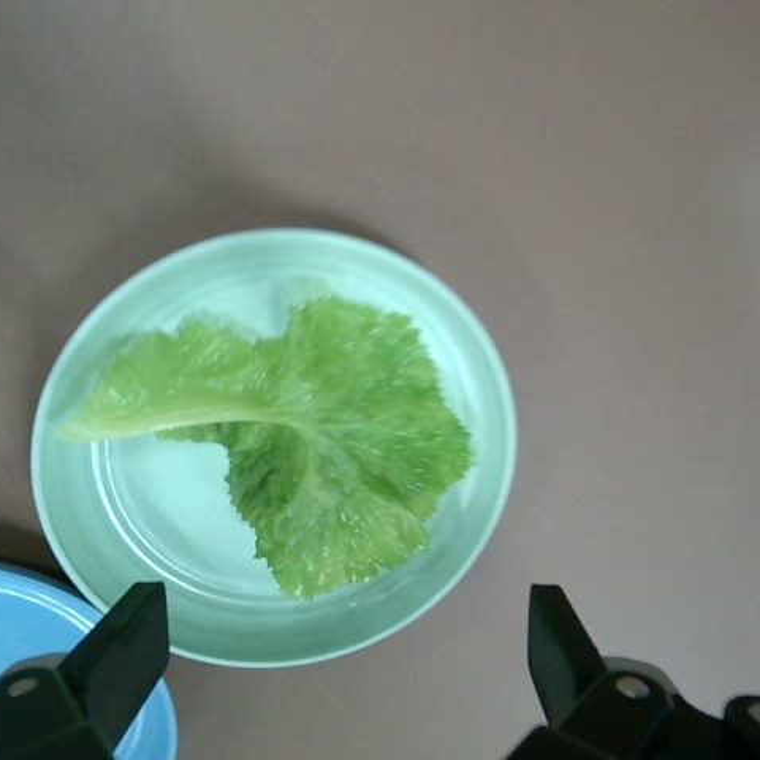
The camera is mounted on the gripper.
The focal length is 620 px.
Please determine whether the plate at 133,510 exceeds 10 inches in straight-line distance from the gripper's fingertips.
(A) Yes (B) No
(B)
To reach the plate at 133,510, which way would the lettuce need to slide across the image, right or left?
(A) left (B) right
(A)
